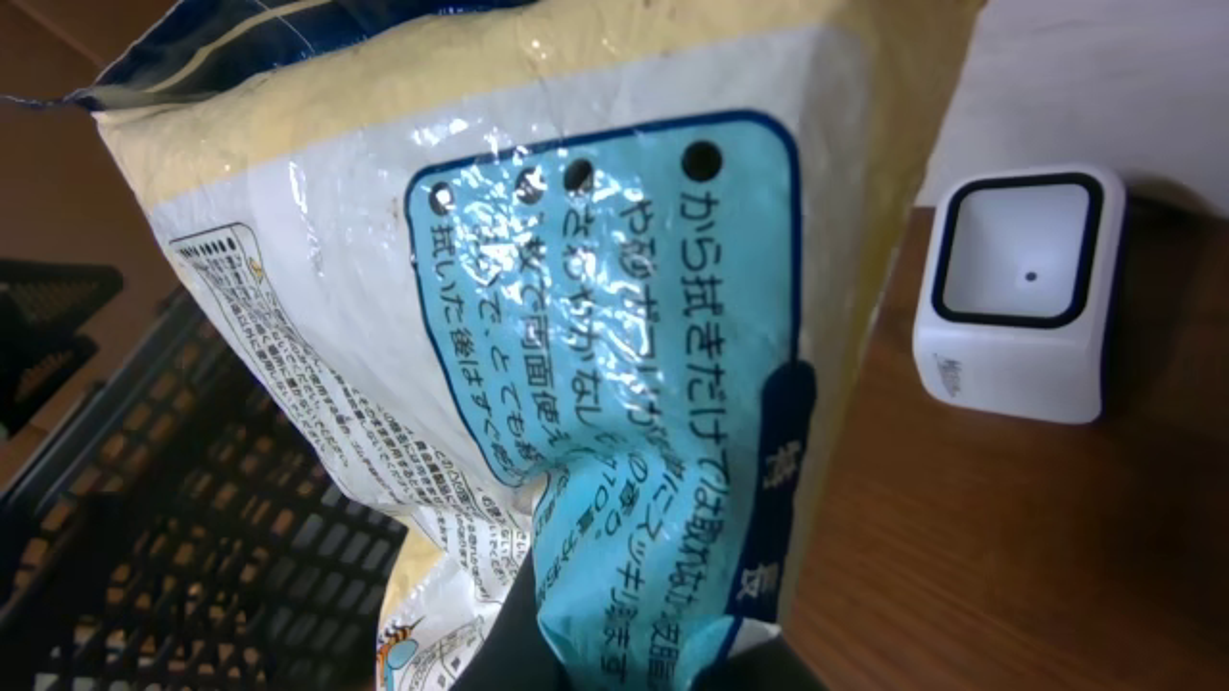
Question: ok so the scanner and the blue printed panel, which one is further away from the camera in this shot
Answer: the scanner

Question: Could you tell me how far apart the scanner located at (1018, 288) and the blue printed panel located at (634, 327) really are?
Answer: 33.7 centimeters

Question: I need the length of the scanner.
Answer: 13.6 centimeters

